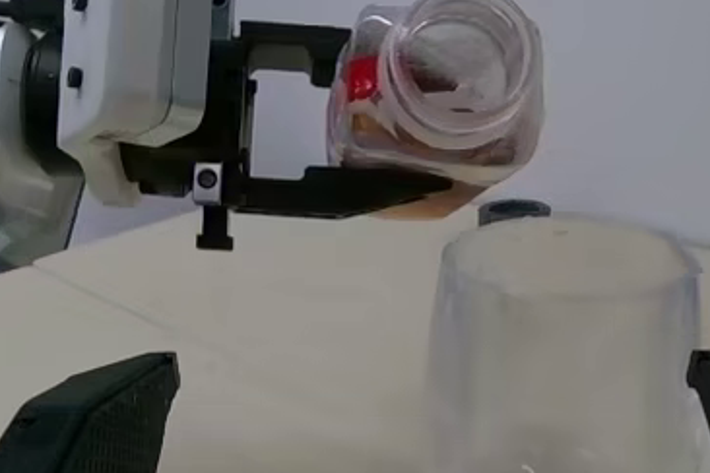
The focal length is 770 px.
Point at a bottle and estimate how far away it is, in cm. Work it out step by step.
Position in the image: (437, 90)
Edges: (330, 98), (542, 98)
Apparent size = 542 − 330 = 212 px
Real size ≈ 6.3 cm
Distance = focal length × real size ÷ apparent size = 770 × 6.3 ÷ 212 = 22.9 cm
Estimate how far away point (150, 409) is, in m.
0.093
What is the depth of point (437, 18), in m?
0.207
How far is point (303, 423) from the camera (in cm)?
45.7
